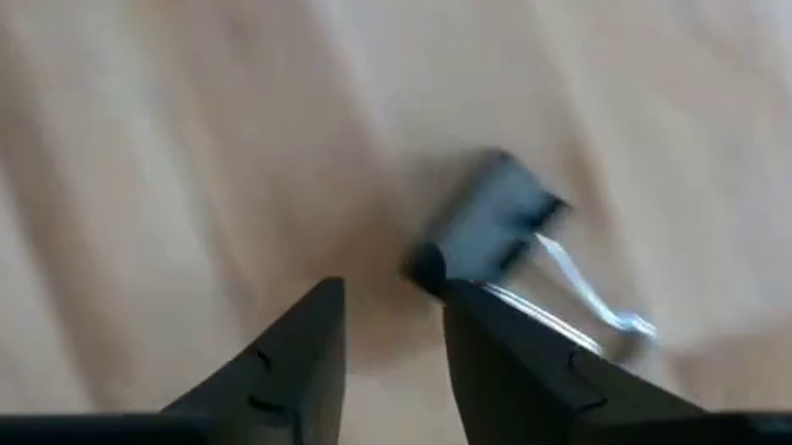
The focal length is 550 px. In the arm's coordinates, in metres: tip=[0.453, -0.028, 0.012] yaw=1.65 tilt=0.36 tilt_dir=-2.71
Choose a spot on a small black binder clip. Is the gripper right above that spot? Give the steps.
Small black binder clip: at (489, 219)
Spot straight below the gripper: (404, 284)
Offset right in the image ≈ 0.018 m
Offset up in the image ≈ 0.016 m
Image right, in the arm's axes = (cos(yaw), sin(yaw)) = (cos(1.65), sin(1.65)) = (-0.079, 0.997)
Image up, in the arm's axes = (-sin(yaw), cos(yaw)) = (-0.997, -0.079)
Move = offset right * image right + offset up * image up = 0.018 * (-0.079, 0.997) + 0.016 * (-0.997, -0.079) = (-0.017, 0.017) m
New position = tip + move = (0.453, -0.028) + (-0.017, 0.017) = (0.436, -0.011) m
Distance to move = sqrt((-0.017)^2 + 0.017^2) = 0.024 m
Lined up (within 0.02 m)? 0.024 >= 0.02, so no
